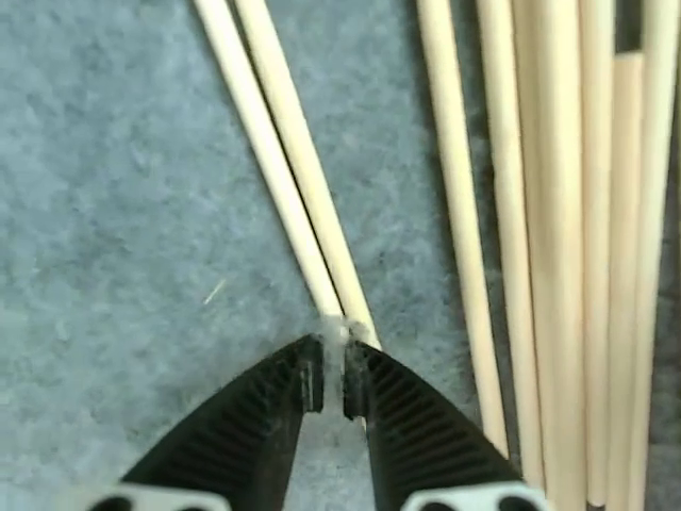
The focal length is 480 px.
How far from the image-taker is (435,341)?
0.124 metres

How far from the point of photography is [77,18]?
95mm

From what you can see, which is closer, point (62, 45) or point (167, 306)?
point (62, 45)

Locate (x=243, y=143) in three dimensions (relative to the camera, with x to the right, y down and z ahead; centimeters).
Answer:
(-2.4, -2.4, 10.4)

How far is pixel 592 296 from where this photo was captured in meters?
0.112

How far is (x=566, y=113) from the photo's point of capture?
0.095m

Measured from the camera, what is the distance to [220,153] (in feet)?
0.345

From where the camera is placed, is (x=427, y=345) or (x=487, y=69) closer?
(x=487, y=69)

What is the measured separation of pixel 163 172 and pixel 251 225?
0.022m

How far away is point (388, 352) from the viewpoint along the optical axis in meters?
0.126

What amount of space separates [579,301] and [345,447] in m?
0.076

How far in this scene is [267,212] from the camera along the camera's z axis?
0.363 ft

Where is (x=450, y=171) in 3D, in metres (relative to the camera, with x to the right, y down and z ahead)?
(0.021, -0.018, 0.102)

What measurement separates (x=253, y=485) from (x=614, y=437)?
0.101m

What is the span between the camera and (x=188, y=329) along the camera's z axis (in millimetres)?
123

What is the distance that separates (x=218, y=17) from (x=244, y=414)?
0.077 m

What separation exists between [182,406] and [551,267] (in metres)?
0.103

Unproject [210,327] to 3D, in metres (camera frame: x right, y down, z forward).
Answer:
(-0.037, 0.018, 0.123)

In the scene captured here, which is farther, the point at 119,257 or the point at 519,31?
the point at 119,257

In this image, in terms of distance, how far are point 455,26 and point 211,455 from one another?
0.300ft

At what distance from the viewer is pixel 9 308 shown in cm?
12.2
